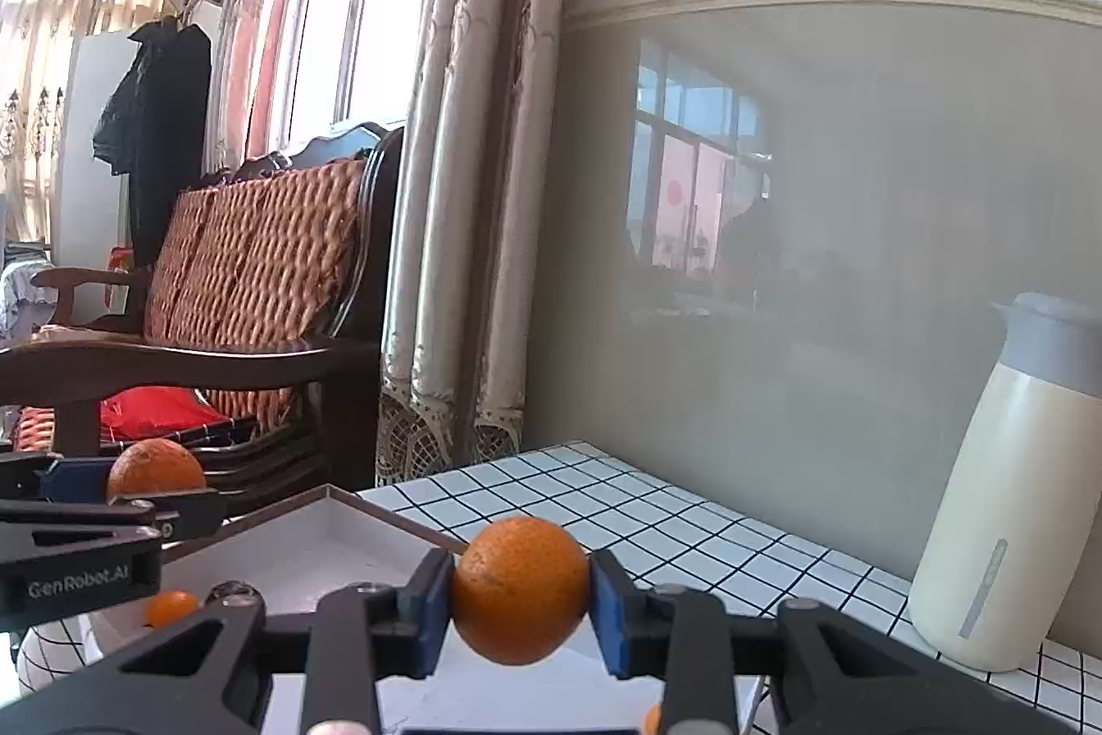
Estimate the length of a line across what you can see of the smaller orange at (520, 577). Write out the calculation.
Real size ≈ 3.3 cm
Edge pixels: (520, 515), (520, 666)
Size in the image = 666 - 515 = 151 px
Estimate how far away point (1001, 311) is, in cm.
34.9
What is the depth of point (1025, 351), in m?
0.315
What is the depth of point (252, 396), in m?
0.985
